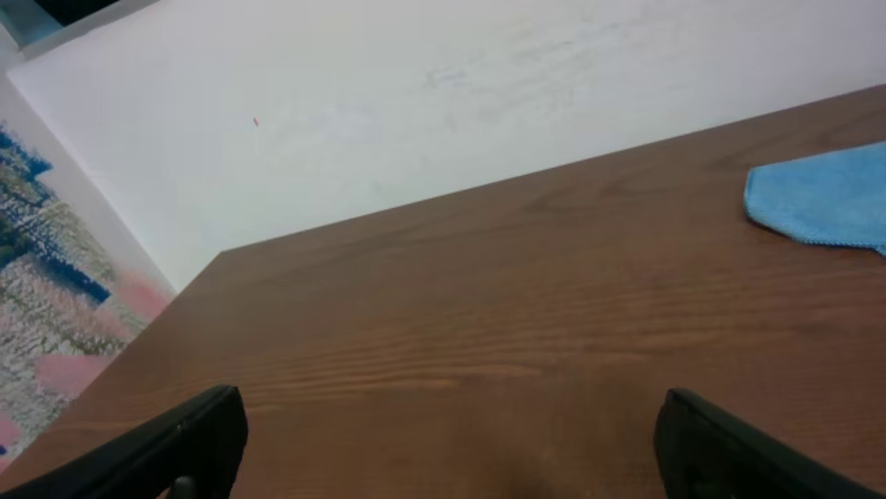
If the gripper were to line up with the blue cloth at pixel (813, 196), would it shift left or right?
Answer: Right.
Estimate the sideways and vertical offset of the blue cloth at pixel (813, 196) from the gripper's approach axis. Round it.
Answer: 31 cm to the right, then 5 cm down.
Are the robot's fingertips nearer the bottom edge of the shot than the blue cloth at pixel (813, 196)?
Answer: Yes.
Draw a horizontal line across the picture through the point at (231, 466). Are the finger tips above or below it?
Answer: Above.
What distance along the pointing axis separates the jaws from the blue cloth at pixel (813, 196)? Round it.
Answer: Roughly 28 cm.
